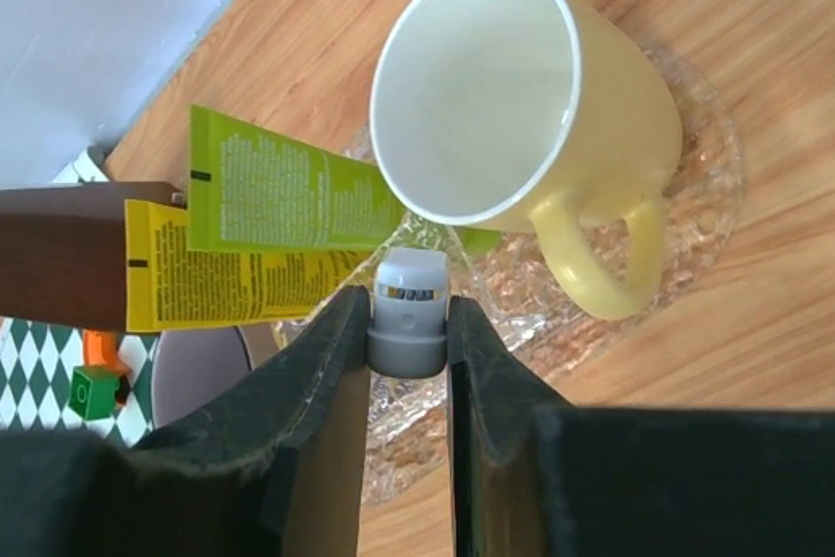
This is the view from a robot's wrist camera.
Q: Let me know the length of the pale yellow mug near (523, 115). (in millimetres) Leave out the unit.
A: 112
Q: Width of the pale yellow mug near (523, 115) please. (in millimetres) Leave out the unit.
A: 71
